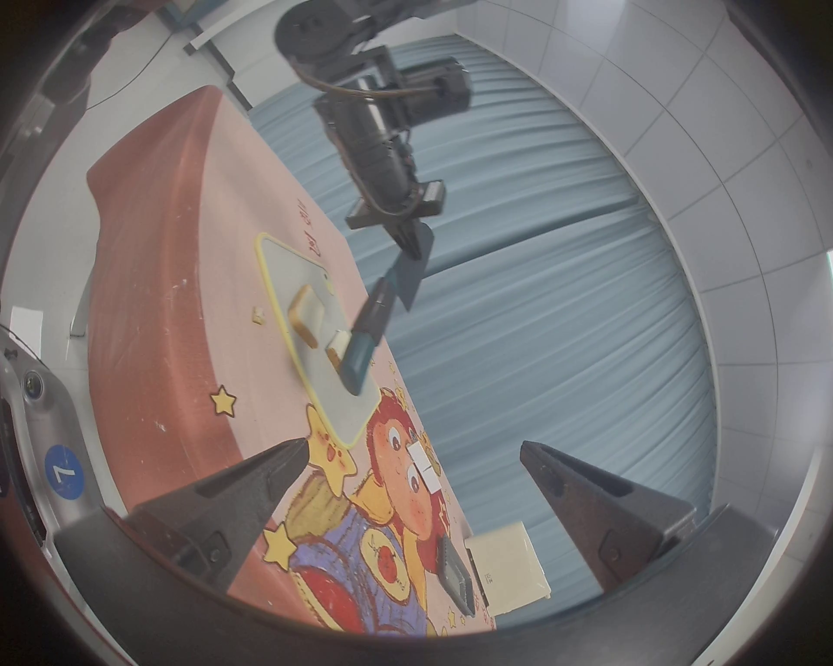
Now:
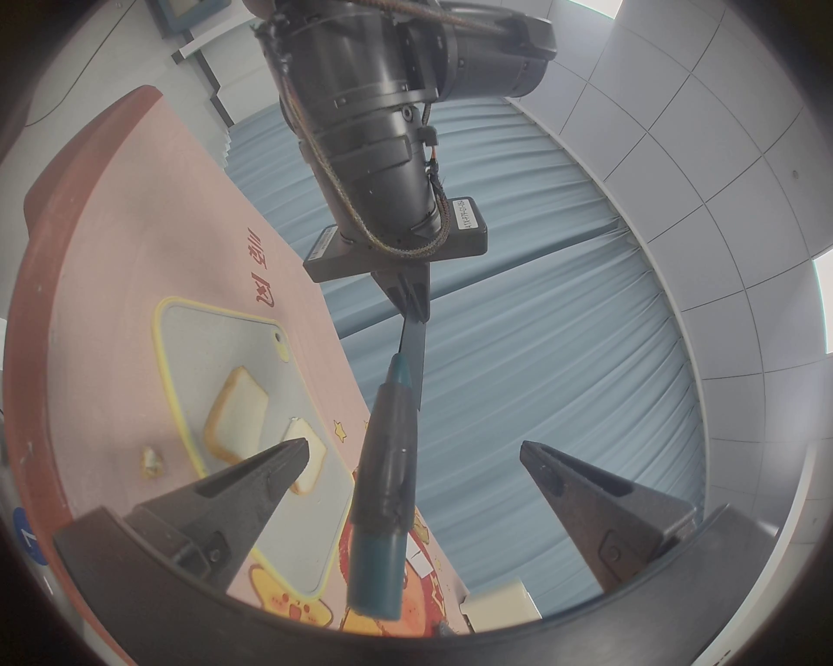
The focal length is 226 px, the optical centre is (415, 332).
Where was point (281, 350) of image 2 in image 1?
[328, 285]
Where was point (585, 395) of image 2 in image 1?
[597, 365]
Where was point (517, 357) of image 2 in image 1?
[532, 324]
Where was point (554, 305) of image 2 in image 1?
[570, 276]
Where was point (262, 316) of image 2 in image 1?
[314, 260]
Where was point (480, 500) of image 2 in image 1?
[491, 458]
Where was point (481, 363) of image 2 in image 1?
[497, 327]
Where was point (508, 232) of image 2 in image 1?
[526, 204]
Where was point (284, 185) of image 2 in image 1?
[310, 164]
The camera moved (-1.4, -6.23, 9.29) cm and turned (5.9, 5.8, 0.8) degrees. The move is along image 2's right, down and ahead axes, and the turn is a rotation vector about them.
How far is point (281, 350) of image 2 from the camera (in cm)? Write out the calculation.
In image 1: (328, 285)
Lens distortion: too large to triangulate
Depth ≈ 26.4 cm
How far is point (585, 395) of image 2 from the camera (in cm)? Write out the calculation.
In image 1: (597, 365)
Lens distortion: too large to triangulate
Depth ≈ 103.9 cm
